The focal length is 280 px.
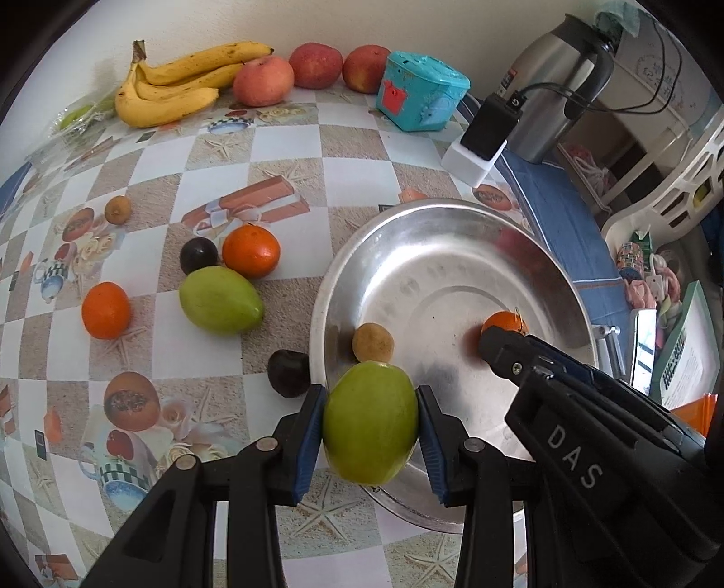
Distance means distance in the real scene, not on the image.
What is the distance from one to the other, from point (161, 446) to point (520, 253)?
309 millimetres

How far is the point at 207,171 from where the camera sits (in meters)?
0.194

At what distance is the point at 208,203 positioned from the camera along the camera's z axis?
18.5 centimetres

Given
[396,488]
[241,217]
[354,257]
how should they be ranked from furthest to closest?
[241,217] > [354,257] > [396,488]

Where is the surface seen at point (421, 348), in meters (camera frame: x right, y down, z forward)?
(0.036, 0.020, 0.184)

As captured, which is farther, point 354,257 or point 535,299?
point 535,299

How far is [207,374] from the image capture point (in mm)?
149

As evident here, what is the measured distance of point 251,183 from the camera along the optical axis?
19.9 centimetres

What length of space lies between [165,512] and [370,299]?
162mm

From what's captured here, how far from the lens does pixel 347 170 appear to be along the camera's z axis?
222 millimetres

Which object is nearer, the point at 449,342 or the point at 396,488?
the point at 396,488

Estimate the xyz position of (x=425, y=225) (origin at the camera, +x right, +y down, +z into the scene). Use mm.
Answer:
(43, -68, 194)

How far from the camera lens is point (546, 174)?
323 mm

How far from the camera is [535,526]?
0.165 ft

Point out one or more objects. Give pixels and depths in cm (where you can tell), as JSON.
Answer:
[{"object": "black charger", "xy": [490, 129], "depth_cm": 20.0}, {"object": "wide steel plate", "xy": [556, 267], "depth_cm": 20.1}, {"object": "teal box", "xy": [420, 92], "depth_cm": 21.2}, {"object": "patterned tablecloth", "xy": [289, 149], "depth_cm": 21.8}, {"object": "small brown fruit", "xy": [118, 208]}, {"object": "steel flask", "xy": [556, 94]}]

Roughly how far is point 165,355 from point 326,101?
32.3 cm

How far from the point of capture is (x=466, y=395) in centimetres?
18.0

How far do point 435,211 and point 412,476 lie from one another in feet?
0.590
